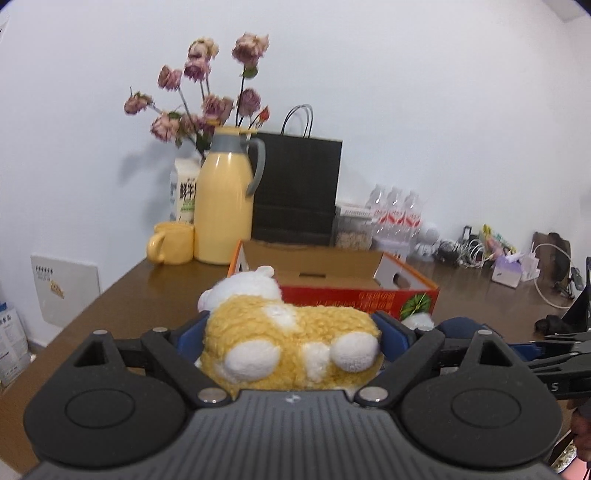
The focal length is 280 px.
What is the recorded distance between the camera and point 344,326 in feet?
0.392

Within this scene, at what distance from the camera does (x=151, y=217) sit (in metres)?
0.830

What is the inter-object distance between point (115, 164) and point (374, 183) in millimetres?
882

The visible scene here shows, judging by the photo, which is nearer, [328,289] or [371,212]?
[328,289]

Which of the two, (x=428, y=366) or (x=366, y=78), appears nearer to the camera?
(x=428, y=366)

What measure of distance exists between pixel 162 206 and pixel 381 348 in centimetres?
86.8

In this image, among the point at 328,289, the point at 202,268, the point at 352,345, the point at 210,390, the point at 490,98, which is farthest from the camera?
the point at 490,98

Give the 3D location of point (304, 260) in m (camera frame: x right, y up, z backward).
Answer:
(0.023, -0.031, -0.599)

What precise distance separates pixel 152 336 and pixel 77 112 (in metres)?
1.105

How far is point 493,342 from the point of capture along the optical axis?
7.5cm

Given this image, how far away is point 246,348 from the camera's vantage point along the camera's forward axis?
4.16 inches

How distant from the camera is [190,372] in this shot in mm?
69

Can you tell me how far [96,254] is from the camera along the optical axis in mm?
840

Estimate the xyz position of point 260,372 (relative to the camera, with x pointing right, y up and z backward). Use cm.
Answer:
(-1.4, -5.1, -10.4)

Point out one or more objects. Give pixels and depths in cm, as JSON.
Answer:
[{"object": "yellow-and-white plush toy", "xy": [292, 336], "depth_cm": 11.4}, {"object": "red cardboard box", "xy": [355, 295], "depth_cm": 37.9}]

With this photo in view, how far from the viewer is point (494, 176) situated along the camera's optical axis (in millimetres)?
884

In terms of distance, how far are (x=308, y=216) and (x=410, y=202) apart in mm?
371

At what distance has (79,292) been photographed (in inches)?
33.82
